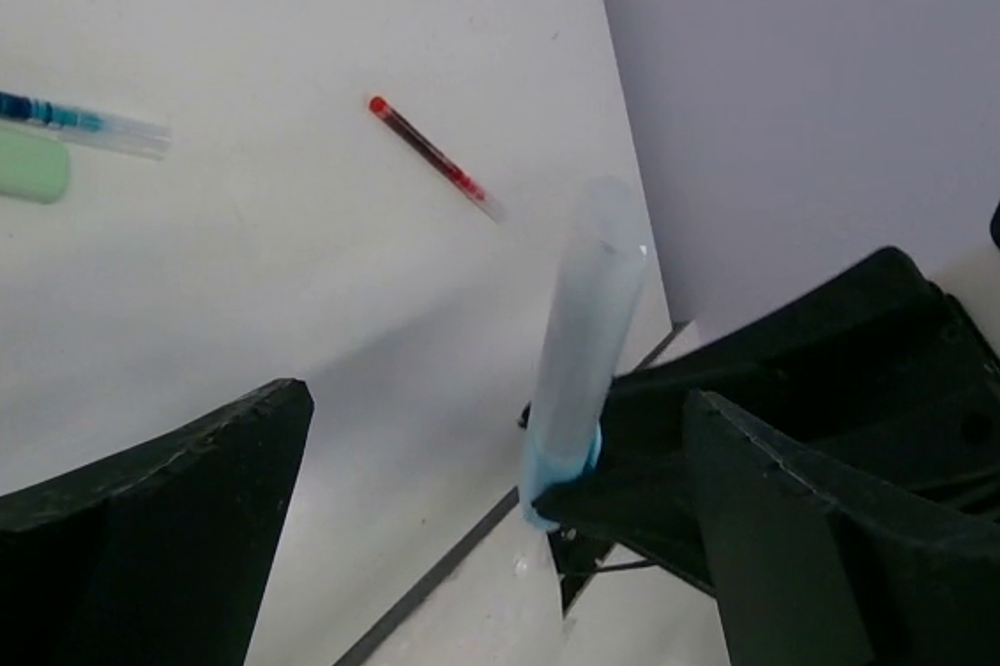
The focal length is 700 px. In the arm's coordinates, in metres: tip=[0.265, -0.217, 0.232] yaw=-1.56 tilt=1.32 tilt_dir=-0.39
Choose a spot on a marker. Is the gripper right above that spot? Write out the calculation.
Marker: at (380, 105)
Going straight down, the gripper lands at: (42, 429)
Error right in the picture ≈ 0.154 m
Error up in the picture ≈ 0.210 m
Picture right, in the arm's axes = (cos(yaw), sin(yaw)) = (cos(-1.56), sin(-1.56)) = (0.011, -1.000)
Picture up, in the arm's axes = (-sin(yaw), cos(yaw)) = (1.000, 0.011)
Move = error right · picture right + error up · picture up = 0.154 · (0.011, -1.000) + 0.210 · (1.000, 0.011) = (0.212, -0.152) m
Goal = tip + move = (0.265, -0.217) + (0.212, -0.152) = (0.477, -0.369) m
Length of the move = √(0.212² + (-0.152)²) = 0.261 m
Lined up (within 0.02 m)? 0.261 ≥ 0.02, so no
